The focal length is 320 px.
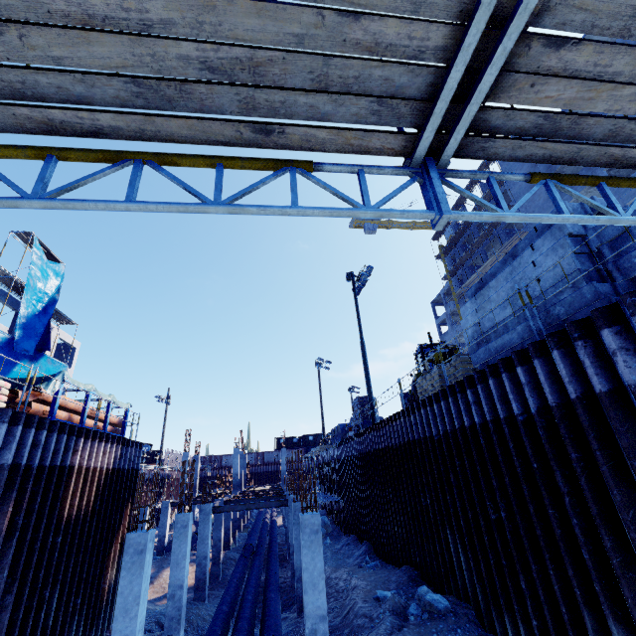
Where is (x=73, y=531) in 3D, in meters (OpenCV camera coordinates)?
(-8.07, 7.02, 10.48)

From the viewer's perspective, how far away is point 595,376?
519 centimetres

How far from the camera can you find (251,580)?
537 inches

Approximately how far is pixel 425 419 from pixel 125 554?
32.4 feet

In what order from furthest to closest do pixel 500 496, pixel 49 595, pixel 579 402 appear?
pixel 49 595
pixel 500 496
pixel 579 402

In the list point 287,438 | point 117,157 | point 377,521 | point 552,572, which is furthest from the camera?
point 287,438

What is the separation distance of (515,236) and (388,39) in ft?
138

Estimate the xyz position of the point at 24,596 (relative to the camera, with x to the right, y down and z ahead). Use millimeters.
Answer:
(-7654, 7266, 8289)

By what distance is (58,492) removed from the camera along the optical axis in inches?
382

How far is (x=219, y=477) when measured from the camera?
911 inches

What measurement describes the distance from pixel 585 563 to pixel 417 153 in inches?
296

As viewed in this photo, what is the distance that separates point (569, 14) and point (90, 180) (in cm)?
283

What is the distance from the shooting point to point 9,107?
71.6 inches

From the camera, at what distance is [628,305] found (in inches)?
185

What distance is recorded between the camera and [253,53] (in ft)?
5.54

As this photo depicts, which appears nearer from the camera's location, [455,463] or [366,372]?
[455,463]

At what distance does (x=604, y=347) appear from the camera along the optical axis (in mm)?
5180

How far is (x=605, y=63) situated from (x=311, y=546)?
11.5 m

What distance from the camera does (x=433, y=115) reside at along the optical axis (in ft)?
6.59

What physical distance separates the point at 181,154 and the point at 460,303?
5271cm

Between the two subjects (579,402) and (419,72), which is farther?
(579,402)

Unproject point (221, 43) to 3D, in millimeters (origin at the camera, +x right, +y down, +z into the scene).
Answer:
(-505, -1431, 1656)

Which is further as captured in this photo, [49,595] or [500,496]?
[49,595]
